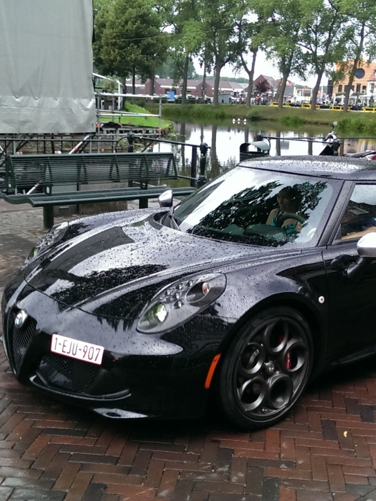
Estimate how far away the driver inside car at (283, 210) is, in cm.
404.7
